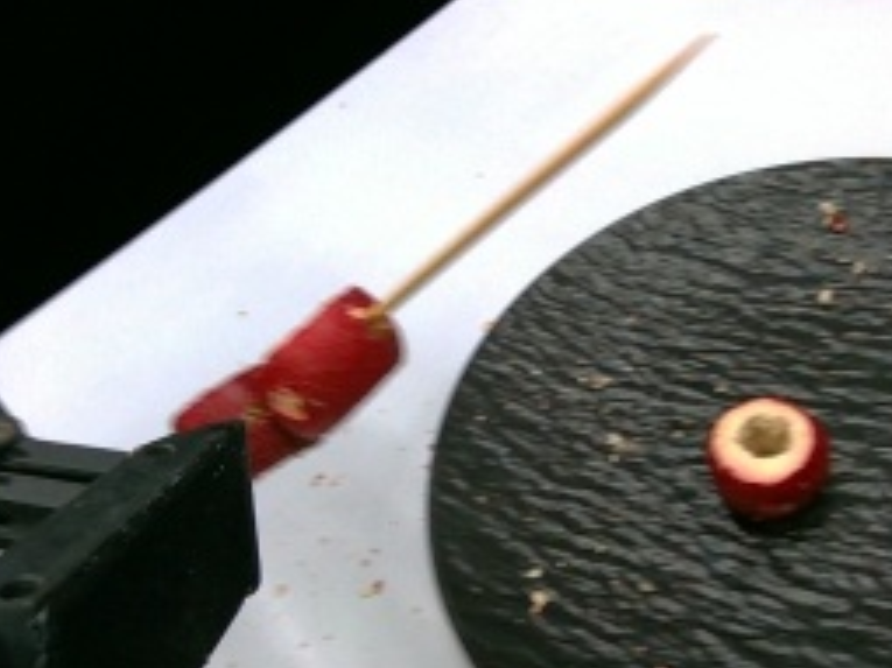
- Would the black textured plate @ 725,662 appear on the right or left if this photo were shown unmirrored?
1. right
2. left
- 1
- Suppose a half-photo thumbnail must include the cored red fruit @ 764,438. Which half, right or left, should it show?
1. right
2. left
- 1
